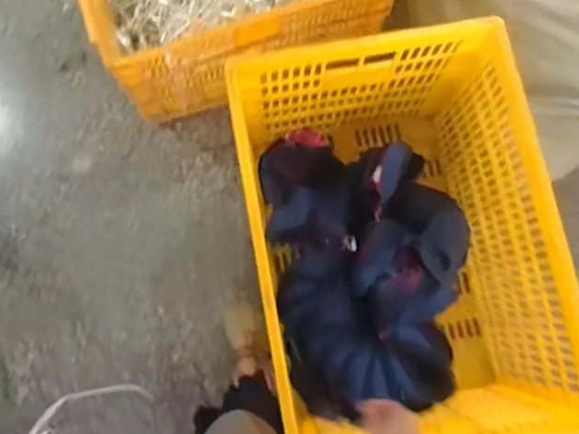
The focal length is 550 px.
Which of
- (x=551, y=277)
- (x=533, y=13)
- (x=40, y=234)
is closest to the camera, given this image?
(x=551, y=277)

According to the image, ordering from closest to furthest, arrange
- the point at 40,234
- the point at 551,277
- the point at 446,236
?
the point at 551,277 < the point at 446,236 < the point at 40,234

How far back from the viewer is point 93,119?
1.306 metres

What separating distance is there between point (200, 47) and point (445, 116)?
1.811 feet

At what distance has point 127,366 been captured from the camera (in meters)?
1.211

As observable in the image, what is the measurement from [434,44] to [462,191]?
14.35 inches

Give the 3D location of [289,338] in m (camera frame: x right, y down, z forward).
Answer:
(0.001, 0.217, 0.990)

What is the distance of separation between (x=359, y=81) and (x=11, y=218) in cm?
84.0

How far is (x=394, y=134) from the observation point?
129.5 centimetres

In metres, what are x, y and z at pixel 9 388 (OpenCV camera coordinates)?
(-0.599, 0.366, 1.204)

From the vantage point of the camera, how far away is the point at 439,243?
115.6 centimetres

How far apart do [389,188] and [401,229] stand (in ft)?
0.270

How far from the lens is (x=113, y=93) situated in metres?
1.305

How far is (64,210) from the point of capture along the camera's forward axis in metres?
1.279

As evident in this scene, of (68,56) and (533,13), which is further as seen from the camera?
(68,56)

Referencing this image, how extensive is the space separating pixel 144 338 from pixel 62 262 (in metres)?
0.253

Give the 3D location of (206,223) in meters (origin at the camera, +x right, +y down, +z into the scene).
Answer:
(-0.190, 0.014, 1.270)

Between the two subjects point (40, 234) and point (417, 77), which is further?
point (40, 234)

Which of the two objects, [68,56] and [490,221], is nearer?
[490,221]

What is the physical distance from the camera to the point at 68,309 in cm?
123.7

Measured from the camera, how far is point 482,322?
1.182 meters

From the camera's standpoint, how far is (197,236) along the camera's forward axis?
4.152ft

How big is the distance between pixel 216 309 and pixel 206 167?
325 mm
